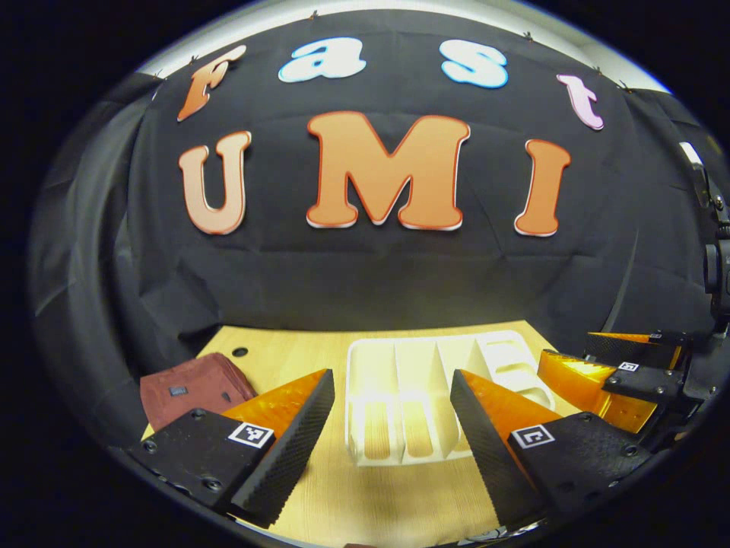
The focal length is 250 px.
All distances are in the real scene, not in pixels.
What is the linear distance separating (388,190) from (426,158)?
121 mm

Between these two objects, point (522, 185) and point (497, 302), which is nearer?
point (522, 185)

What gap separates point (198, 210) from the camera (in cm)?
54.1

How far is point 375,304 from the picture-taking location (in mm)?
673

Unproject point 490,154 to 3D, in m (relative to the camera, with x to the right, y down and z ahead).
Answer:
(0.295, -0.335, 0.467)

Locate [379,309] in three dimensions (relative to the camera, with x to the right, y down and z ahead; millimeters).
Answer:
(41, 114, 682)

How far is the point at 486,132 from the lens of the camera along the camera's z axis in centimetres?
43.9

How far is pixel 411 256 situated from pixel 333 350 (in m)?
0.354

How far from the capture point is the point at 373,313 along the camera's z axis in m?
0.688

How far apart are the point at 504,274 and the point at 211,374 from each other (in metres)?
0.823

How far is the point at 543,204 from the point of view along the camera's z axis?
1.698 ft

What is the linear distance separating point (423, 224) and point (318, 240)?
0.256 meters

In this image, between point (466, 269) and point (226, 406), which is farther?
point (466, 269)

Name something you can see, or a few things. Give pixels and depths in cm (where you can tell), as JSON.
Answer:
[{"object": "table", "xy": [298, 358], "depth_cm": 59.8}, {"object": "bookshelf", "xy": [401, 396]}]

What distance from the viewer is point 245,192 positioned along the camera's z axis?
52.1cm

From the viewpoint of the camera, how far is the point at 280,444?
0.211ft

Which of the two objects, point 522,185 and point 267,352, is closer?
point 522,185

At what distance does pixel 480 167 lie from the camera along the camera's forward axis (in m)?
0.486
